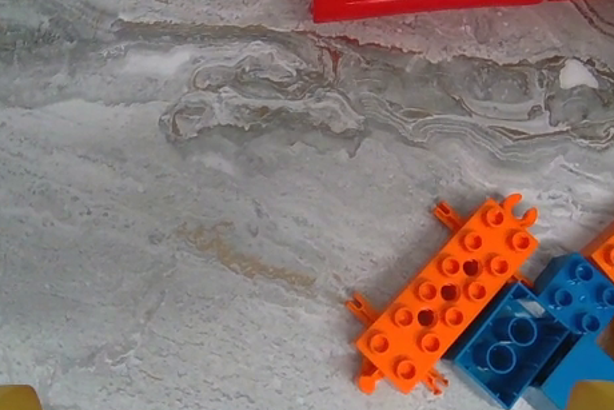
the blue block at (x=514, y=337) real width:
5 centimetres
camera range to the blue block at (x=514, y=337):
24 centimetres
